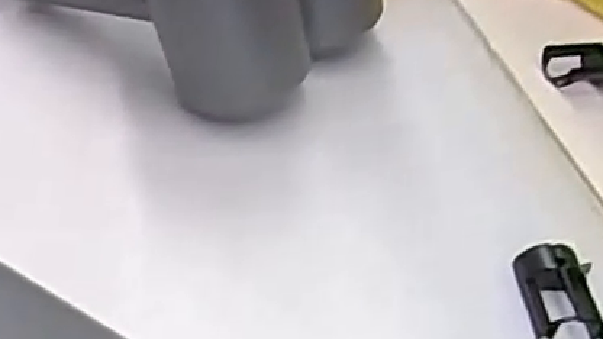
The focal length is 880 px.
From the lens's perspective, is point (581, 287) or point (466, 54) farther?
point (466, 54)

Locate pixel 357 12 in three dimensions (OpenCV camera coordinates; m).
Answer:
(0.031, -0.090, 0.516)

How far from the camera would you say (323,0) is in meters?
0.507

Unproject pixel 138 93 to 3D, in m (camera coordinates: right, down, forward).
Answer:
(-0.095, -0.045, 0.510)

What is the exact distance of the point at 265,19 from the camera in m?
0.442

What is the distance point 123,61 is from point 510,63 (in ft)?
0.773

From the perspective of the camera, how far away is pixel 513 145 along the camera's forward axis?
0.489 meters

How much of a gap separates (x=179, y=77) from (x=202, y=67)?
0.015 m

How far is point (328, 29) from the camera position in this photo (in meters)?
0.518

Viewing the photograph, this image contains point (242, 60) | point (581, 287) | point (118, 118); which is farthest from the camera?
point (118, 118)

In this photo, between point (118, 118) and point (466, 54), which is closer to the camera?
point (118, 118)

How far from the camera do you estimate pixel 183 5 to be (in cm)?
42.9

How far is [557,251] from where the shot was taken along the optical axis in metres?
0.413

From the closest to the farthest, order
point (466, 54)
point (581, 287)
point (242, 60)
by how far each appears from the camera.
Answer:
point (581, 287) → point (242, 60) → point (466, 54)

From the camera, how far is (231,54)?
1.488 ft

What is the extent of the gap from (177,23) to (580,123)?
0.822 ft

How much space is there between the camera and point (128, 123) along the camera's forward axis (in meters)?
0.487

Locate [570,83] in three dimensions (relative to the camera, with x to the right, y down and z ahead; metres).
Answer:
(0.156, -0.050, 0.541)

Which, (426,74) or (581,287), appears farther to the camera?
(426,74)

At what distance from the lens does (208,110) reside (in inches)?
18.73

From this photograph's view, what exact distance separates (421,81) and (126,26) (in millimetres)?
174

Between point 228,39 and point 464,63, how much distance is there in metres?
0.165

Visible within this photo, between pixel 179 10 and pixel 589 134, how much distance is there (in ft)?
0.845
